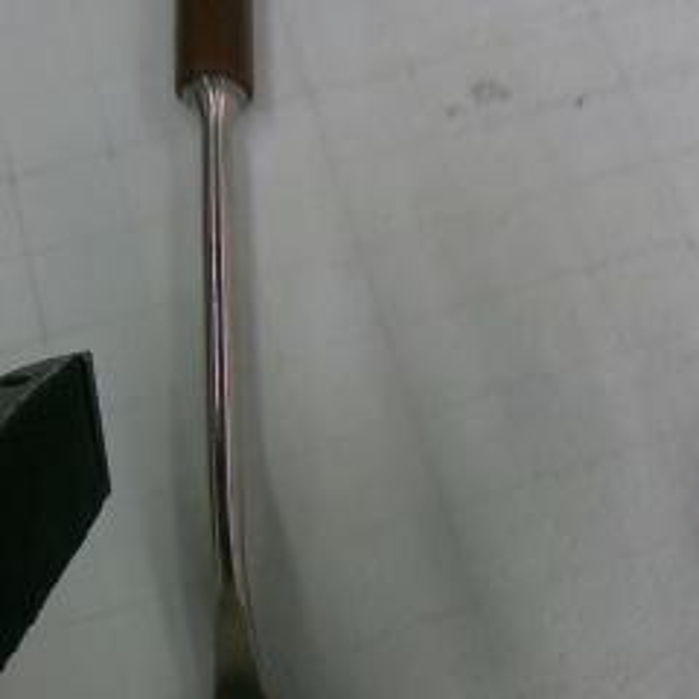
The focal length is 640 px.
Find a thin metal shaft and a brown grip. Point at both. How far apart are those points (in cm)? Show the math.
Thin metal shaft: at (216, 97), depth: about 14.2 cm
Brown grip: at (219, 50), depth: about 14.0 cm
Offset across the image: about 1.0 cm
Depth offset = 14.2 - 14.0 = 0.2 cm
Straight-line distance = sqrt(offset across the image^2 + depth offset^2) = sqrt(1.0^2 + 0.2^2) = 1.0 cm
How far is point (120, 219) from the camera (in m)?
0.141
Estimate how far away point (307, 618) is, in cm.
12.4
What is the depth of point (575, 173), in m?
0.140
